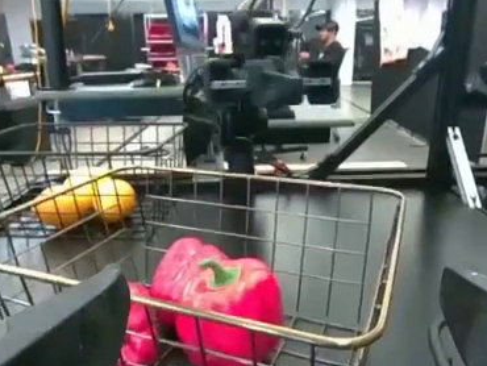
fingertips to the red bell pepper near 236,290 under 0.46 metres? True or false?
True
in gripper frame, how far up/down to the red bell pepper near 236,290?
Down 0.106 metres
